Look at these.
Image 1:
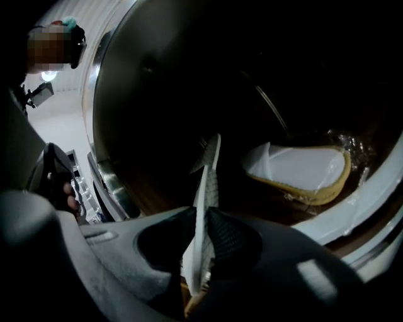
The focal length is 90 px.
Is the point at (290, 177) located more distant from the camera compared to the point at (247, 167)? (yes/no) No.
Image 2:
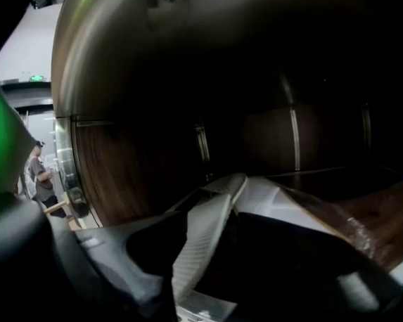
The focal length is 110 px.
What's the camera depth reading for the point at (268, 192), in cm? Roughly 15.6 cm.
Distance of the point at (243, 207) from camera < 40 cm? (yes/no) Yes.
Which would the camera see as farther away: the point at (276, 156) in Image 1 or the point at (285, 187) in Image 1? The point at (276, 156) in Image 1.
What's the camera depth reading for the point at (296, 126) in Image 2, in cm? Roughly 26.1 cm.
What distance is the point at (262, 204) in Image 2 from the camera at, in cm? Roughly 14.6 cm.
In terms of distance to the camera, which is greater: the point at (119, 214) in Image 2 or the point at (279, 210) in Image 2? The point at (119, 214) in Image 2.
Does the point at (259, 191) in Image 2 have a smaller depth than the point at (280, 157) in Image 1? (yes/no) No.
